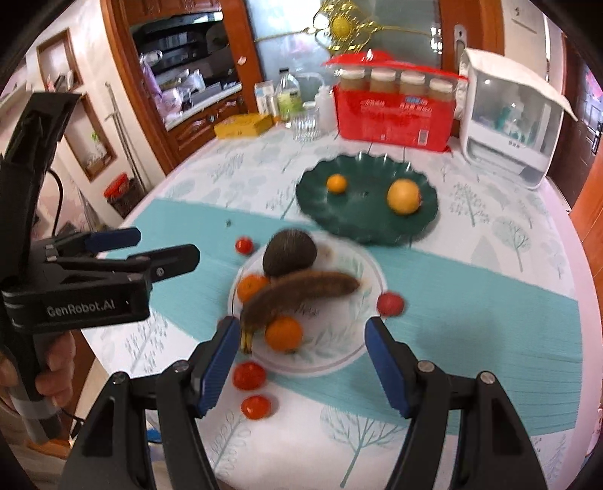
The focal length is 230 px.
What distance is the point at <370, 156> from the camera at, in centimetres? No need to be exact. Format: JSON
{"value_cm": 42}
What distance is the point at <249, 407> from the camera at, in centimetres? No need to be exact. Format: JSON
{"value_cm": 19}
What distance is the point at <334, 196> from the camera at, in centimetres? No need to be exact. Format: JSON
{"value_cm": 38}
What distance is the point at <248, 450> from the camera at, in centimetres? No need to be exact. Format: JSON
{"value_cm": 18}
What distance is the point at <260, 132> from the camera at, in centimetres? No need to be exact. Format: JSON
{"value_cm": 63}
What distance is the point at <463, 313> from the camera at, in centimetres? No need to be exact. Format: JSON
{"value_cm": 23}
